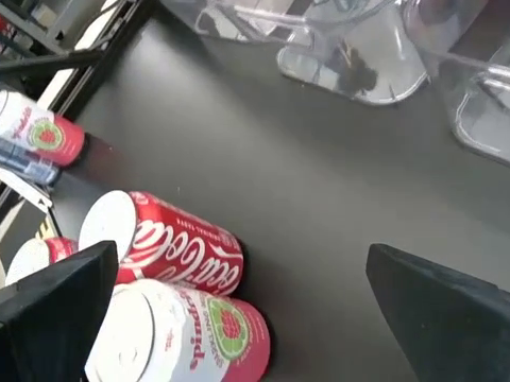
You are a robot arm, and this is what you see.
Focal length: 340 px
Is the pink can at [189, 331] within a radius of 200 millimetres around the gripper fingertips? yep
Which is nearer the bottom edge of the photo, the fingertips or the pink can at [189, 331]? the pink can at [189, 331]
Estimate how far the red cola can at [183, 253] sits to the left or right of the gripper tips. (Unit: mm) 29 millimetres left
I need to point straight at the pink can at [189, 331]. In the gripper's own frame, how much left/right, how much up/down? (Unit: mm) 22 millimetres left / 78 millimetres down
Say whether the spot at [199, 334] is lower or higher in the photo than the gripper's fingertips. lower
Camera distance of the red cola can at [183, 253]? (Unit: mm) 228 millimetres
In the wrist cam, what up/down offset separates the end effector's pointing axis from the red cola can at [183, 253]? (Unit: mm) 62 millimetres down
